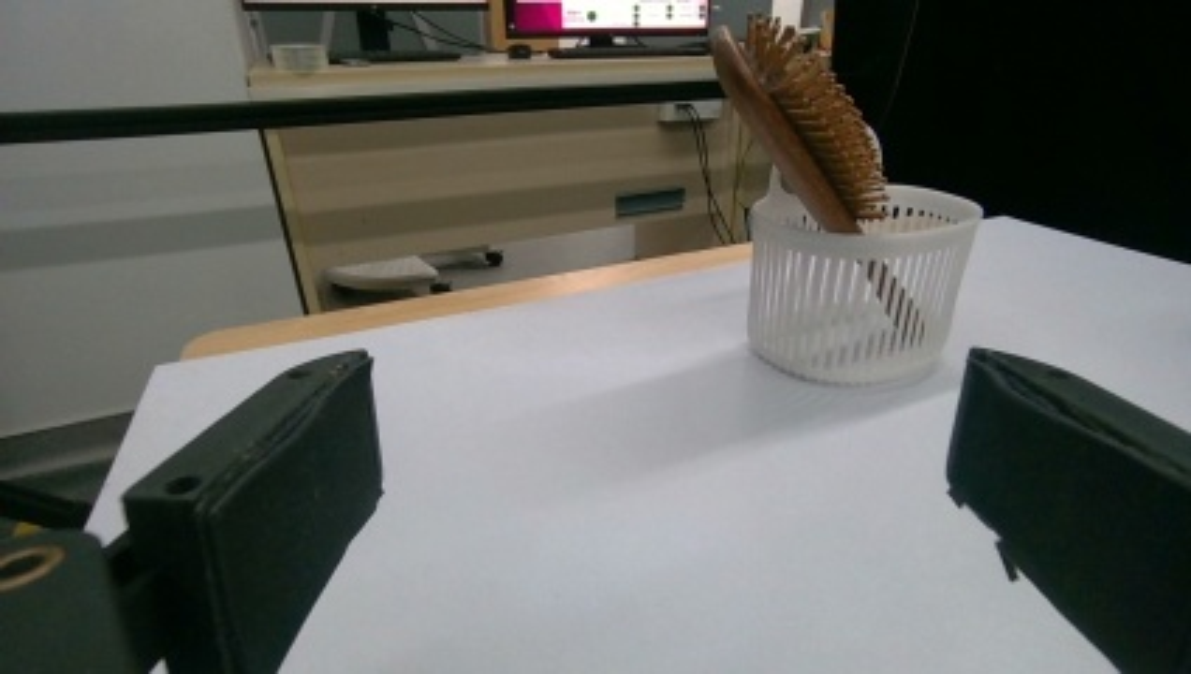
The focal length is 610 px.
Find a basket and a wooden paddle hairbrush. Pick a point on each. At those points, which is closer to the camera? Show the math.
Basket: pixel (855, 293), depth ≈ 32.5 cm
Wooden paddle hairbrush: pixel (796, 108), depth ≈ 27.3 cm
Compare the depths: 27.3 < 32.5
Closer to the camera: wooden paddle hairbrush
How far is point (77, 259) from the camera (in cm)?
118.0
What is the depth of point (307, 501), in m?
0.072
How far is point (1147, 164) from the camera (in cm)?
115.7
